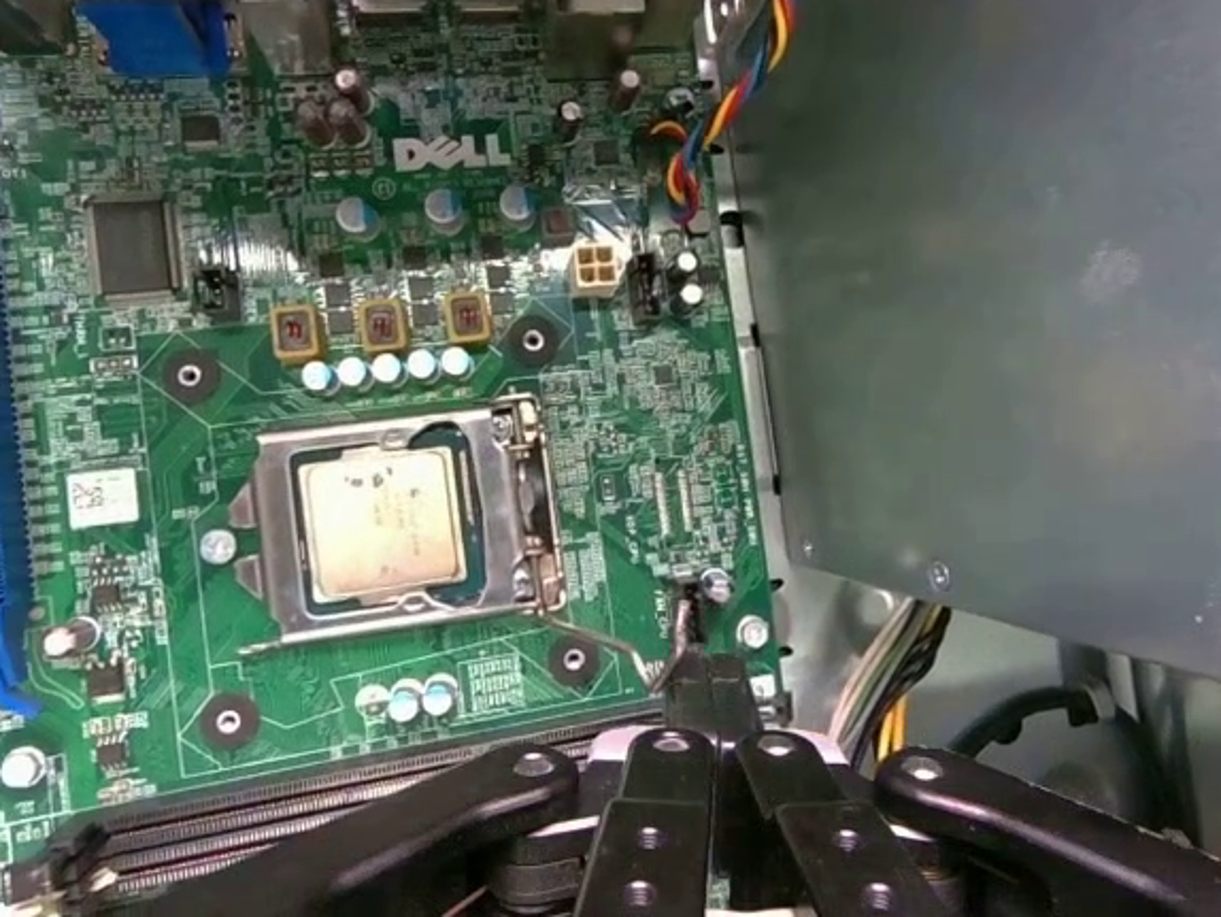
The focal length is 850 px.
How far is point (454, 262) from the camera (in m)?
0.197
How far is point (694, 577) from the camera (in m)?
0.204
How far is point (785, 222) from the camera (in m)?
0.194
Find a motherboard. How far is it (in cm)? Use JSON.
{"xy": [379, 415], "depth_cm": 19.1}
